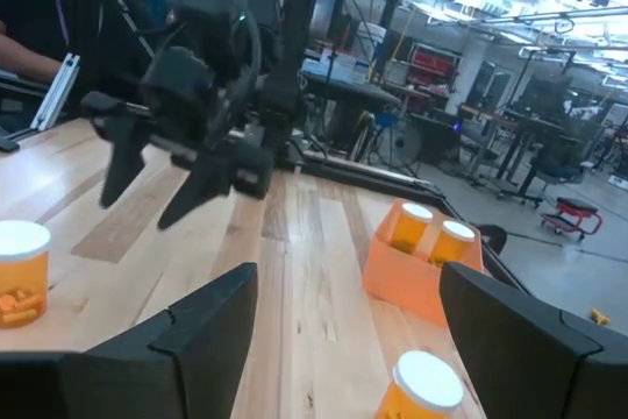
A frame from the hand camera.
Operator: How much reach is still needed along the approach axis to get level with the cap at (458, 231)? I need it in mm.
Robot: 373 millimetres.
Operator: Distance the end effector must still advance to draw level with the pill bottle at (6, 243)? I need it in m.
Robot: 0.132 metres.
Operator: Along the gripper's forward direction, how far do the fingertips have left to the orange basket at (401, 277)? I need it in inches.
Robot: 10.8 inches.
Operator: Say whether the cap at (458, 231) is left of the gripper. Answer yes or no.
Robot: No.
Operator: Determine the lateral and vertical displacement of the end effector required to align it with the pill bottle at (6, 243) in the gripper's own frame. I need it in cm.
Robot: 21.7 centimetres to the left; 5.4 centimetres down.
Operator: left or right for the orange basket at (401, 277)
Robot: Right.
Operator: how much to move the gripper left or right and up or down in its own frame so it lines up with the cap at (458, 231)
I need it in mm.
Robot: 186 millimetres to the right; 149 millimetres down.
